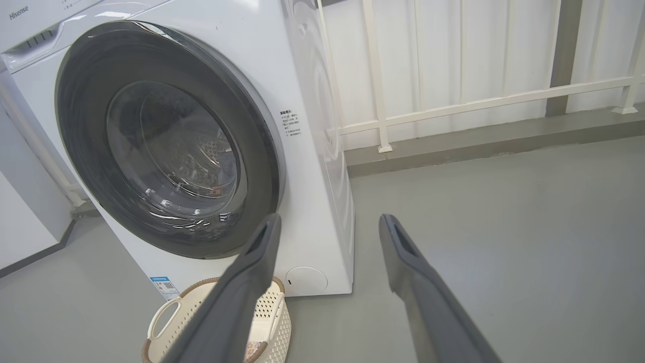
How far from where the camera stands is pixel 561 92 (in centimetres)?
104.6

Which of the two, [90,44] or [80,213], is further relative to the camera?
[80,213]

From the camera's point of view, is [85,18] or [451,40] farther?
[451,40]

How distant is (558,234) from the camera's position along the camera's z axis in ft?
2.06

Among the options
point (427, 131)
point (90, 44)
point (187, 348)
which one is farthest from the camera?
point (427, 131)

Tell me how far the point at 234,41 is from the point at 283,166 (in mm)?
211

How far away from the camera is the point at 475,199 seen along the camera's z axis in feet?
2.82

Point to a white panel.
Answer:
(20, 221)

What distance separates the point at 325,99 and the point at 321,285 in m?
0.44

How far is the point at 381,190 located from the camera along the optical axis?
3.490 feet

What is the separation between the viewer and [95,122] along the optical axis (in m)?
0.47

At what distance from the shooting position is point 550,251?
58.9 centimetres

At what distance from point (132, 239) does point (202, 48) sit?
51.8 centimetres

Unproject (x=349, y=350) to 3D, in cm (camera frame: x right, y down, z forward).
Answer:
(6.0, 34.3, 50.0)

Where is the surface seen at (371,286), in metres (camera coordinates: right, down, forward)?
(0.129, 0.268, 0.633)

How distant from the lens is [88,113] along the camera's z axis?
46.1cm

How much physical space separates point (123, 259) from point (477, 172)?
154.7cm

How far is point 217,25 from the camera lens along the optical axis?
0.37 metres

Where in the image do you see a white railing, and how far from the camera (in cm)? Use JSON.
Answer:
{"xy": [478, 103], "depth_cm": 109.6}
